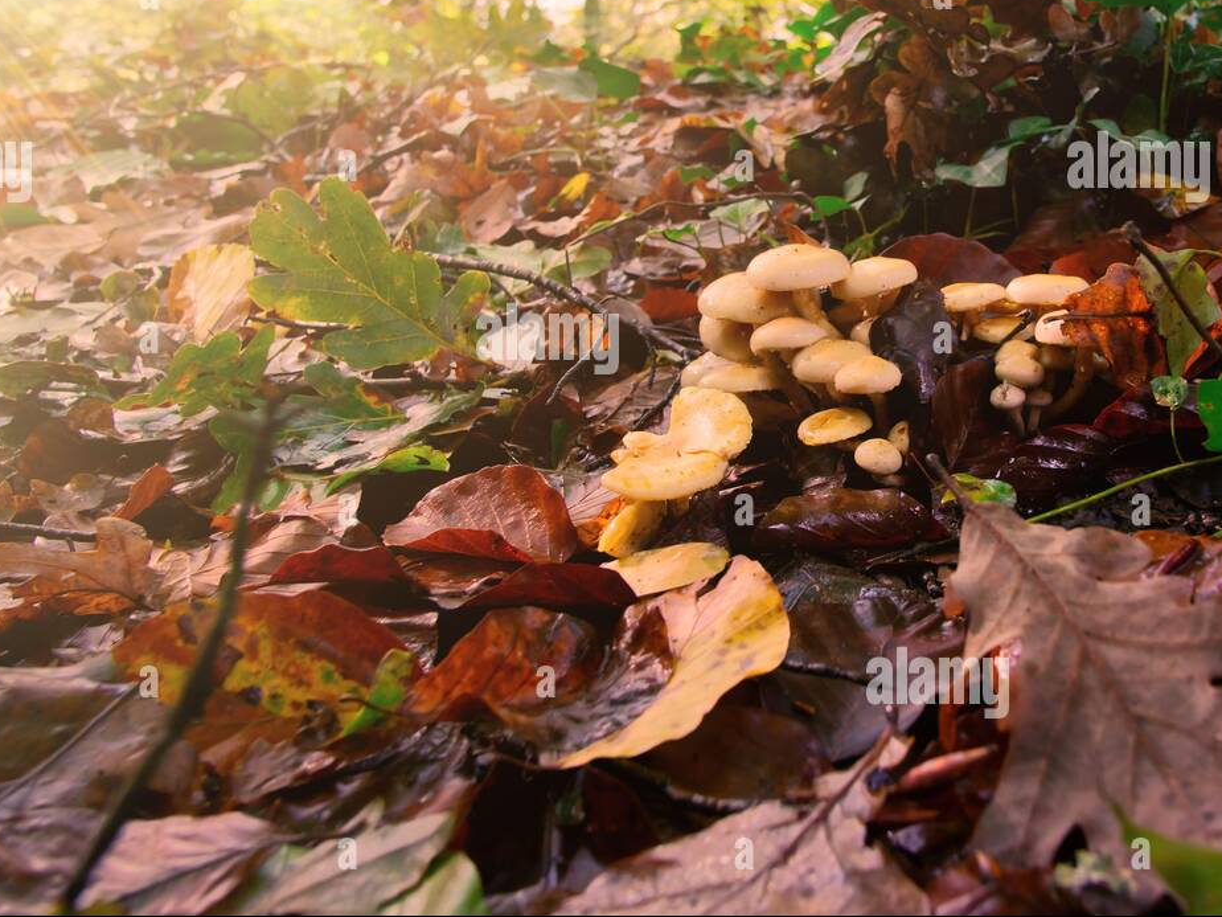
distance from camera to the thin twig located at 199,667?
Approx. 18.2 cm
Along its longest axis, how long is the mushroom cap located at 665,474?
Approx. 3.2 cm
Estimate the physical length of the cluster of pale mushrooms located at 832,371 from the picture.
Approx. 14.2 cm
